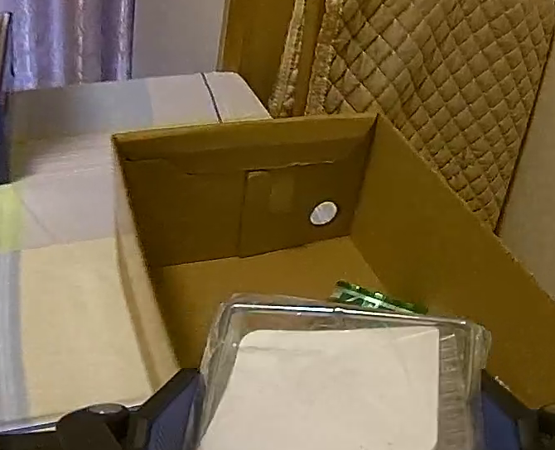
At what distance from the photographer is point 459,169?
0.919 m

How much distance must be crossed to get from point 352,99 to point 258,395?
0.682 m

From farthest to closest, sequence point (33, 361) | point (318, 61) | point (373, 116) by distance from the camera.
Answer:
point (318, 61), point (373, 116), point (33, 361)

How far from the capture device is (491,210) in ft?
3.247

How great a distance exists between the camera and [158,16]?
116.1 cm

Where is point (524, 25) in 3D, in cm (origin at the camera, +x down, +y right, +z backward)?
(-29.4, 35.5, -81.7)

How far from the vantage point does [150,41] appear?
127.0 centimetres

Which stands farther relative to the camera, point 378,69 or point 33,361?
point 378,69

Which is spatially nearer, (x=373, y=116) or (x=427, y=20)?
(x=373, y=116)

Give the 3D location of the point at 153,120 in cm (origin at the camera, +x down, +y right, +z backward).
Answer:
(-11.6, -13.8, -67.2)

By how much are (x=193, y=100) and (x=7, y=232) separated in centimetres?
29.6

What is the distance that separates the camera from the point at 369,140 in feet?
1.590

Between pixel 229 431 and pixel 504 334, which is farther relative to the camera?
pixel 504 334

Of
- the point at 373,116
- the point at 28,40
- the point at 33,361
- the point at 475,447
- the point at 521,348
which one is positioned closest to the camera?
the point at 475,447

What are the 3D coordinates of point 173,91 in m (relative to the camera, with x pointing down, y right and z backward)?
(-0.161, -0.127, -0.728)

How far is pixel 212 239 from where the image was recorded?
492mm

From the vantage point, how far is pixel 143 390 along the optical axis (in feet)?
1.331

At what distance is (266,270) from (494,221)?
62.5 centimetres

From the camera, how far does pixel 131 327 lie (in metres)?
0.445

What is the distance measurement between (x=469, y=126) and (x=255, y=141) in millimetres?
535

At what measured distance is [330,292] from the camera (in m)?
0.501

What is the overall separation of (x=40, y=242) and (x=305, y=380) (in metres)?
0.413

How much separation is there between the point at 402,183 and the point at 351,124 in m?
0.059
